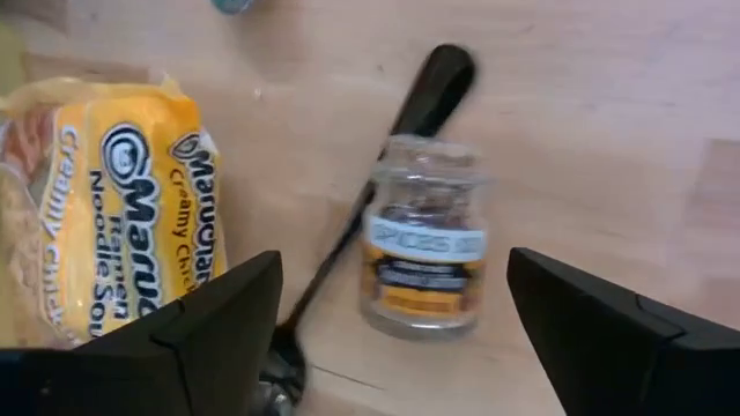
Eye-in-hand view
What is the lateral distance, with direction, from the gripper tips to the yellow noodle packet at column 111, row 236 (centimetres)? 10.1 cm left, more or less.
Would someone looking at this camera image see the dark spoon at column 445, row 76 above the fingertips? Yes.
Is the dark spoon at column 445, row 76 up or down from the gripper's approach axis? Go up.
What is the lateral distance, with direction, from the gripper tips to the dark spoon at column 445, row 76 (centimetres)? 1.6 cm right, more or less.
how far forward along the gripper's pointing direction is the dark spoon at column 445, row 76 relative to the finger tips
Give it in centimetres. About 4.3 cm, forward only.
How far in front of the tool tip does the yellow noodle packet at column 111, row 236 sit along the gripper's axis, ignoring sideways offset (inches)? 0.9 in or so.
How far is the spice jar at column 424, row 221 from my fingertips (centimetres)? 1.5 cm away.
